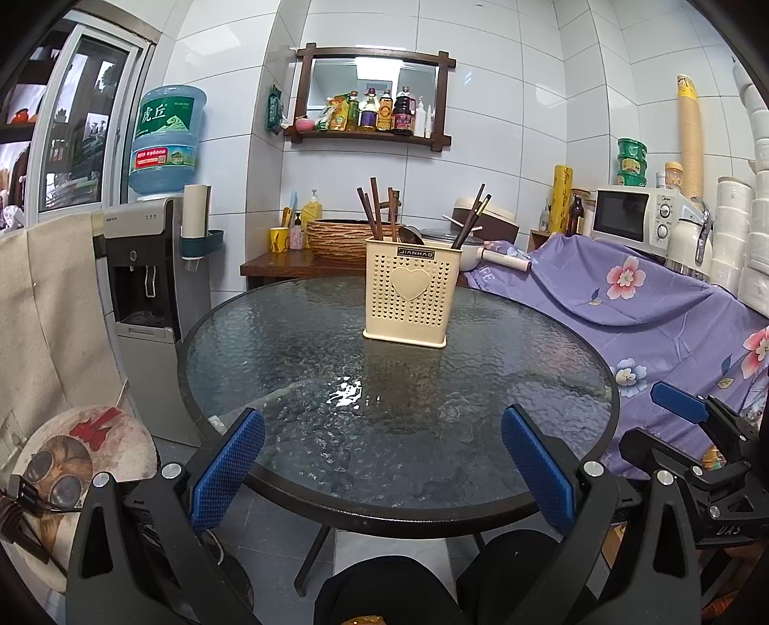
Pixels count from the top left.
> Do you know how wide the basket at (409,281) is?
about 130 mm
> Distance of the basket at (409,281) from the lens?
about 426 mm
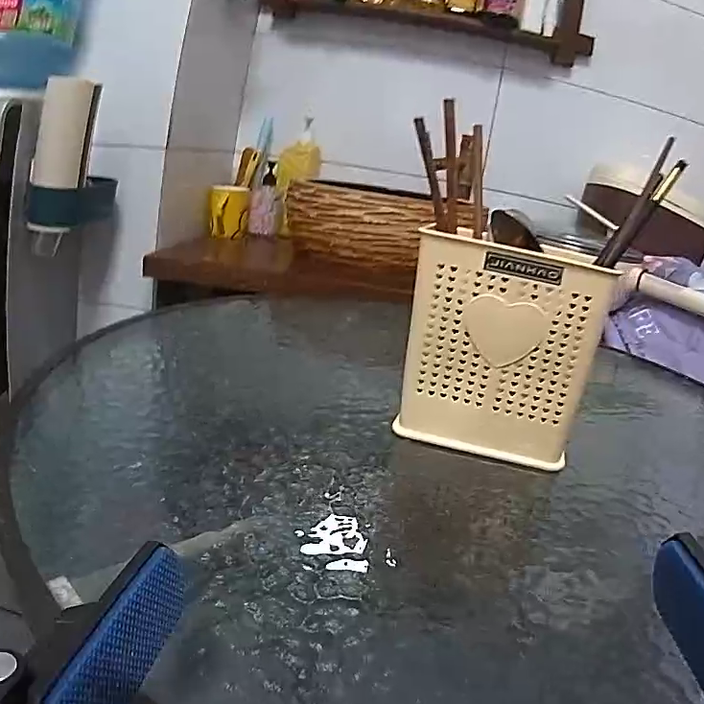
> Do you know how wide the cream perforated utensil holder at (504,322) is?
about 131 mm
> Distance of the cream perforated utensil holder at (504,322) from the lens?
about 401 mm
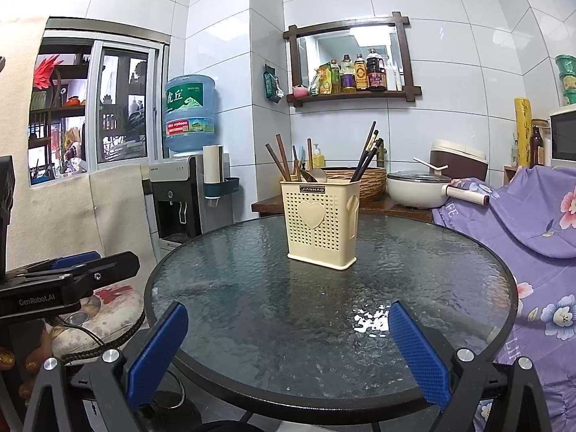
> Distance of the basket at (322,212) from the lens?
about 434 mm
